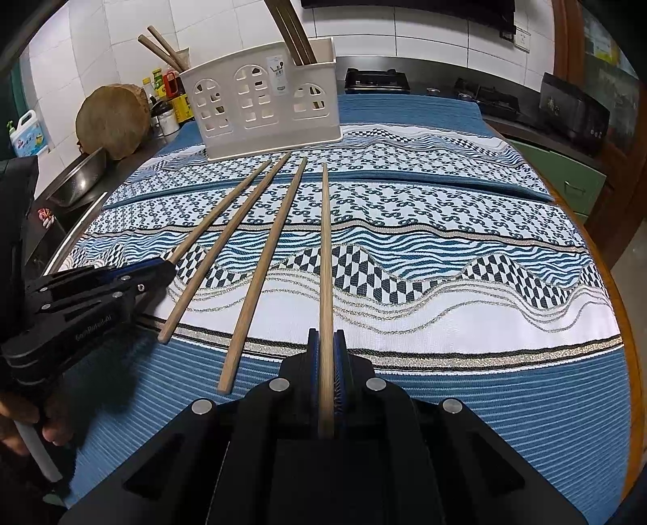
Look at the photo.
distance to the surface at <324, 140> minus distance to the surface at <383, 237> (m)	0.11
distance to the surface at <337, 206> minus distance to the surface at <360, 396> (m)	0.12
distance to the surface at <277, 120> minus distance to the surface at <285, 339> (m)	0.12
